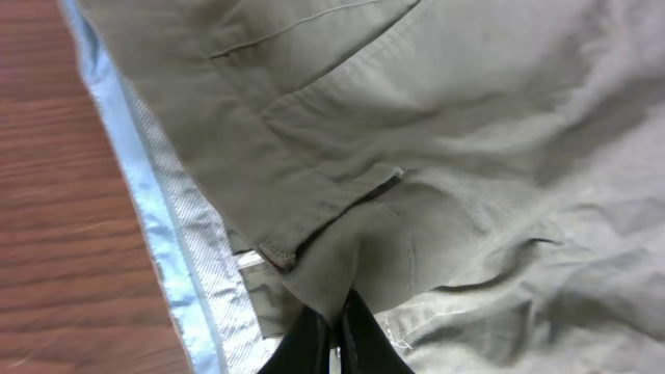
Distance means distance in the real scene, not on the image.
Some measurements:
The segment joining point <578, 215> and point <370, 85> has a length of 6 inches.
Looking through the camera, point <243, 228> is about 6 inches away.
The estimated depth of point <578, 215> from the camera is 8 inches.
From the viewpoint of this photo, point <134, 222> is 7 inches away.
